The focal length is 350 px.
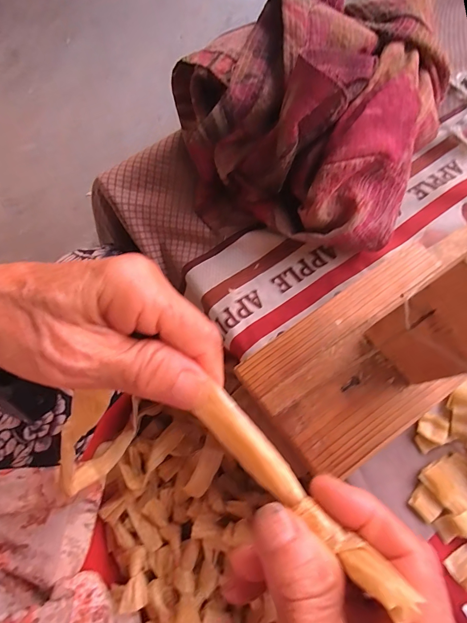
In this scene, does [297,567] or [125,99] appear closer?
[297,567]

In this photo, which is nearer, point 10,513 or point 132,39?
point 10,513

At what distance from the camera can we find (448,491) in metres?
0.222

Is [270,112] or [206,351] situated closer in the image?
[206,351]

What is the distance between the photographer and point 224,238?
28.2cm

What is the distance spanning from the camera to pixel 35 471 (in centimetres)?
28.1

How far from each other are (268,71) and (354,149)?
0.252ft

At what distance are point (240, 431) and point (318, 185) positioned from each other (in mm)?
170

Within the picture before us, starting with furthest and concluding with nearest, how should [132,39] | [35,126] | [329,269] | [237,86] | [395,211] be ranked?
[132,39] > [35,126] > [329,269] > [395,211] > [237,86]

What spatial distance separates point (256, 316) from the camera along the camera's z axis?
0.272m

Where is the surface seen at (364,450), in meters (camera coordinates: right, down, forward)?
(0.076, 0.080, 0.204)

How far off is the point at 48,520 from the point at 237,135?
13.47 inches

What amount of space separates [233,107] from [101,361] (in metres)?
0.182

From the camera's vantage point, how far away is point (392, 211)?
10.02 inches

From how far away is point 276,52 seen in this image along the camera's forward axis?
0.747 ft

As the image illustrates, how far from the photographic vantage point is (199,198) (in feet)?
0.957

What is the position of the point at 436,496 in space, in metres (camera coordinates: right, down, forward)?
(0.130, 0.118, 0.226)

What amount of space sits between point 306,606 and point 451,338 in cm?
11.6

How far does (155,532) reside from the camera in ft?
1.154

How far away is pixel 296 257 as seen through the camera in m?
0.284

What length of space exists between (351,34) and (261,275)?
177mm

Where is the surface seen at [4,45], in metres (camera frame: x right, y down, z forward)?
(-0.593, -0.688, 0.904)

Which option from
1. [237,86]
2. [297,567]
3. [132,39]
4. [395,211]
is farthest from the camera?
[132,39]
